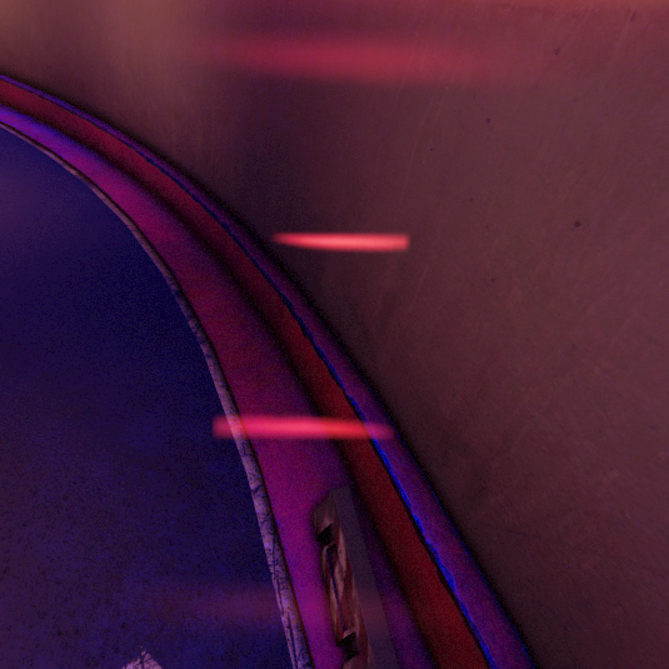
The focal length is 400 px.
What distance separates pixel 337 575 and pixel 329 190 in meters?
7.01

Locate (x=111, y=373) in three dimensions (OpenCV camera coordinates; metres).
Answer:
(-4.81, 0.82, 8.56)

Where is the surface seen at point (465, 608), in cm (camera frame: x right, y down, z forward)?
(166, 347, 525)

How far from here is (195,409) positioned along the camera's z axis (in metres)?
8.35

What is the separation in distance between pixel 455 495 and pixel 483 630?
62.0 inches

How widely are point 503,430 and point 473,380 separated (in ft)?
2.43

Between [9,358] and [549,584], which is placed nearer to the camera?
[549,584]

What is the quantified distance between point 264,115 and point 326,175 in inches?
128

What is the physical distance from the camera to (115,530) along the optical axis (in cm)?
625

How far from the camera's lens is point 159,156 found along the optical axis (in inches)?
614

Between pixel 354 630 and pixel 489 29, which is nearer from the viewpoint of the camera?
pixel 489 29

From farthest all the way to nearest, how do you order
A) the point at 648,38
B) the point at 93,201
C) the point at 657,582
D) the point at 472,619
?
the point at 93,201 > the point at 472,619 > the point at 657,582 > the point at 648,38

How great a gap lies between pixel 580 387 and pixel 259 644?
5328 millimetres

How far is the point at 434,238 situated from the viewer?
5.98 metres

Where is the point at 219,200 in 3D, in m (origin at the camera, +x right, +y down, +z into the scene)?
(-3.88, -4.52, 13.20)

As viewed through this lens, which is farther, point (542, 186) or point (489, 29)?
point (489, 29)

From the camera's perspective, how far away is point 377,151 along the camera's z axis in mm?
6865

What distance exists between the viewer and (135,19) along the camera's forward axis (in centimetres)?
1379

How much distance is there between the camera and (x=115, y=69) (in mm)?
15624

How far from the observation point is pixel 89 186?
1528cm

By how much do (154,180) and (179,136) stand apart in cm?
217

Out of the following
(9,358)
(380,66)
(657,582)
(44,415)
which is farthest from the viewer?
(9,358)

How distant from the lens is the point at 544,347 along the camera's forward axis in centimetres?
451
